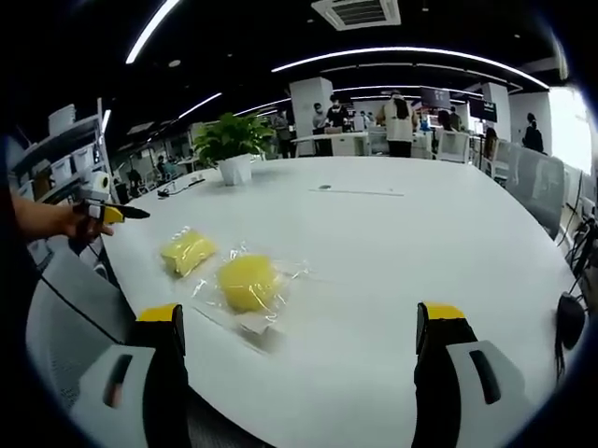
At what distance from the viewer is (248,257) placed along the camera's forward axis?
10.74 inches

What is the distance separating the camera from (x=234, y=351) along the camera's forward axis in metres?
0.176

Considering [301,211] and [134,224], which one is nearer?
[301,211]

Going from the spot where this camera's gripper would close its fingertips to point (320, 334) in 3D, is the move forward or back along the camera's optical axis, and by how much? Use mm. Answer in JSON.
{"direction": "forward", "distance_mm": 61}

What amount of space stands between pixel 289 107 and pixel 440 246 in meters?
6.089

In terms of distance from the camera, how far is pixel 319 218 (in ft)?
1.425

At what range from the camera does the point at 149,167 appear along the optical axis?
4.512 m

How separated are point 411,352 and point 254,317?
7.25 inches

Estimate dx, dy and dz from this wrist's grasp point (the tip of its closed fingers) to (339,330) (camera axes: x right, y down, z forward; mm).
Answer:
(32, 65, 61)

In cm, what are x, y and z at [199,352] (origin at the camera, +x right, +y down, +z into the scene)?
(-12.0, 15.6, 17.2)

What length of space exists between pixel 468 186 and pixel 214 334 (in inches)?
30.95

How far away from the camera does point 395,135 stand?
218.6 cm

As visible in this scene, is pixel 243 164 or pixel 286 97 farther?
pixel 286 97

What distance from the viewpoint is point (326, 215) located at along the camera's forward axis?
44.4cm

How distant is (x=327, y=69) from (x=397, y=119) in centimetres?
338.3

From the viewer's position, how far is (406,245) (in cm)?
29.8

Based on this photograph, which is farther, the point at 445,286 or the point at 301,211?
the point at 301,211

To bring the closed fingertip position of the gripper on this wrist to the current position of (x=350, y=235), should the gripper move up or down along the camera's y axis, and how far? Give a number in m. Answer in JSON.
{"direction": "up", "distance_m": 0.028}

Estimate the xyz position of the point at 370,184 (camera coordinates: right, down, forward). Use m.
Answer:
(0.224, -0.117, 0.596)

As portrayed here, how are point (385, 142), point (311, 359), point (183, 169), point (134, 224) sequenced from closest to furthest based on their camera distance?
point (311, 359) < point (134, 224) < point (385, 142) < point (183, 169)

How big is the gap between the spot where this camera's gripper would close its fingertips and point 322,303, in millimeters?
112

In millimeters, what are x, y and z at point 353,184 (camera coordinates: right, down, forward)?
(172, -119, 616)

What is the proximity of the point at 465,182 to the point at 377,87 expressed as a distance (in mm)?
6211

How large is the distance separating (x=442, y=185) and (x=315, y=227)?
0.471 meters

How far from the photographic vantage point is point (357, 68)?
3.902 meters

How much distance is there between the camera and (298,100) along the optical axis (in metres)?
4.933

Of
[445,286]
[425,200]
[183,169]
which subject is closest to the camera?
[445,286]
